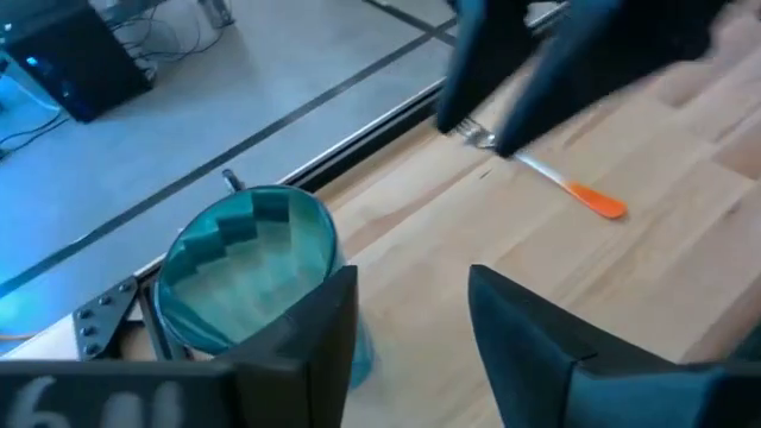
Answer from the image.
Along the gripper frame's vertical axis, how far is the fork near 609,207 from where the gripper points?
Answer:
Down 52 mm.
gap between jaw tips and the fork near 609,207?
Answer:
Around 300 mm.
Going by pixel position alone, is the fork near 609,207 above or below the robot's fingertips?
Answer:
Above.
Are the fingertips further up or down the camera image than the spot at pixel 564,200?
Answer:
Down.
